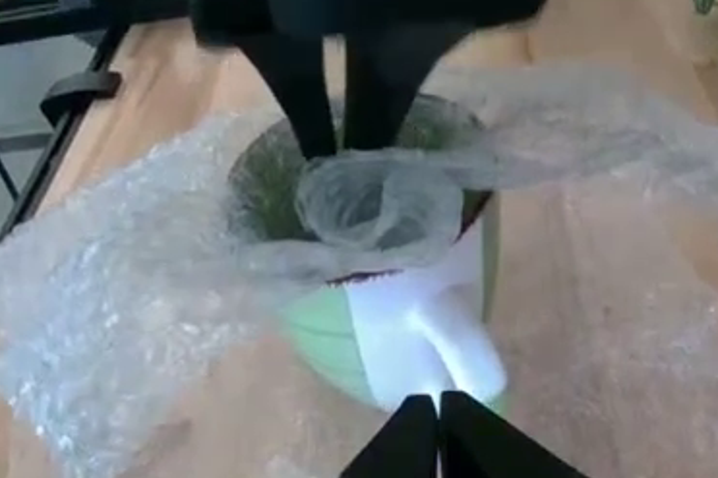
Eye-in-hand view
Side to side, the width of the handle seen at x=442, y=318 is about 15 mm.
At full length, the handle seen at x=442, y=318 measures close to 34 mm.
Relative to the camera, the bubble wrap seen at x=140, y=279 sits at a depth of 187 mm.
